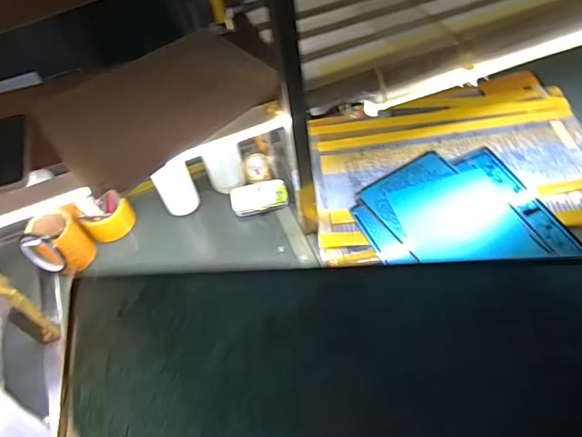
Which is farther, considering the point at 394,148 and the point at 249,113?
the point at 394,148

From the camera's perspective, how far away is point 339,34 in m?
0.710

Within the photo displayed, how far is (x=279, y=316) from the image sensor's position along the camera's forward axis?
1.439 feet

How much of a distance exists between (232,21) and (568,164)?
2.392 ft

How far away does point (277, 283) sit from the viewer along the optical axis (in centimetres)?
44.1

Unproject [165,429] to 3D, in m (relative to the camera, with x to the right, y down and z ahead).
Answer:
(-0.114, 0.193, 0.410)

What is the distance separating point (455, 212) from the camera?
2.882ft

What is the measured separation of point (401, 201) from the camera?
893 mm

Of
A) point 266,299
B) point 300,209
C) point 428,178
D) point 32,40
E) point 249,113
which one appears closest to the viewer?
point 266,299

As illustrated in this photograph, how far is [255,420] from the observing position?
16.68 inches

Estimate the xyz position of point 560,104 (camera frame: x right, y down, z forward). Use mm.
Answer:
(622, -261, 1030)

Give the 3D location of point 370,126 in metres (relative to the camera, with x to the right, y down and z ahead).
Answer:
(0.183, -0.207, 1.028)

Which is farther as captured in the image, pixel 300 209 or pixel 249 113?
pixel 300 209

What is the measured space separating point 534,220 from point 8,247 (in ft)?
3.404

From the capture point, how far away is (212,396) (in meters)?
0.421

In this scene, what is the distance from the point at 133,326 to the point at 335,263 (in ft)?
1.543

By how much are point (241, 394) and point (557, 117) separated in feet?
3.147

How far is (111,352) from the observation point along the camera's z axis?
0.429m

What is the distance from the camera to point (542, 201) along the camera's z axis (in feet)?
2.893

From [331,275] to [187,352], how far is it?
6.23 inches

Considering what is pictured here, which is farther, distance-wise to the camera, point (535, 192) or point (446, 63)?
point (535, 192)

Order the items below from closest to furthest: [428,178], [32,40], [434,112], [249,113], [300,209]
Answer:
[249,113] < [300,209] < [428,178] < [434,112] < [32,40]

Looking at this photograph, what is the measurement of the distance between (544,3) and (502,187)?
1.092 ft
